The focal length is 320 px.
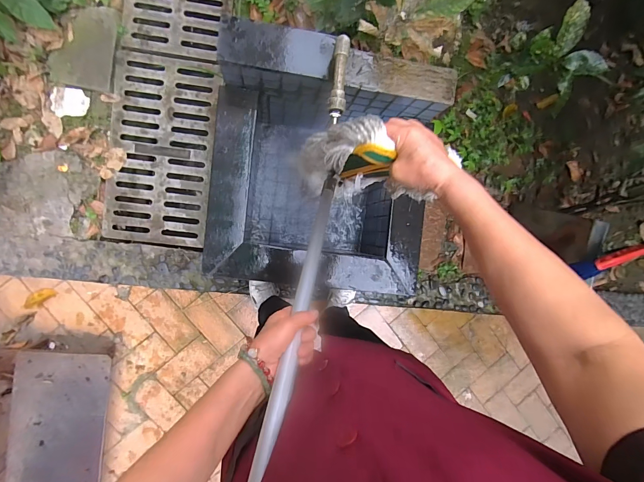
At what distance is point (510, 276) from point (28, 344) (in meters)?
1.457

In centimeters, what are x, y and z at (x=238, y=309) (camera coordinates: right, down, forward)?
(-32.0, 26.4, 121.7)

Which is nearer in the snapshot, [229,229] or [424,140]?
[424,140]

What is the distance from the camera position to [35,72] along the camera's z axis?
1.072 meters

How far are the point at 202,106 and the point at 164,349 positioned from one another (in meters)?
0.908

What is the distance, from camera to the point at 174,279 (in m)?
1.174

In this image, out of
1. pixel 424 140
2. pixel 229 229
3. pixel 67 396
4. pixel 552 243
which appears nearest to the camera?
pixel 424 140

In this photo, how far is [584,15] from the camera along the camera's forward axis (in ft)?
2.717

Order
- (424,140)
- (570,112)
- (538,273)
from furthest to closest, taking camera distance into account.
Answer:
(570,112)
(424,140)
(538,273)

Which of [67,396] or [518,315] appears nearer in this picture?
[518,315]

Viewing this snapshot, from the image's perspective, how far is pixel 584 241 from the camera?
1115 millimetres

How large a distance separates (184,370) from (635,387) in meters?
1.268

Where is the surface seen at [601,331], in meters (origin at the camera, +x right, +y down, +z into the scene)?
(0.238, 0.077, 0.274)

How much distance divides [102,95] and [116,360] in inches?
37.50

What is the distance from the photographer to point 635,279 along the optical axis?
151.0 centimetres

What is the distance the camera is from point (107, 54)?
1.122 meters

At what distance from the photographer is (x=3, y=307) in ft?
3.588

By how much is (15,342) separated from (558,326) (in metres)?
1.526

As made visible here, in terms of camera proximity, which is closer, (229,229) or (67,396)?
(229,229)

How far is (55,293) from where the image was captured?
110.8 cm

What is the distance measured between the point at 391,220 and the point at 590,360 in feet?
2.402

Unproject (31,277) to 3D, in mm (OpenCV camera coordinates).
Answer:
(-1022, 128, 1113)

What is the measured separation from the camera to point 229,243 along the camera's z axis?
0.901 meters
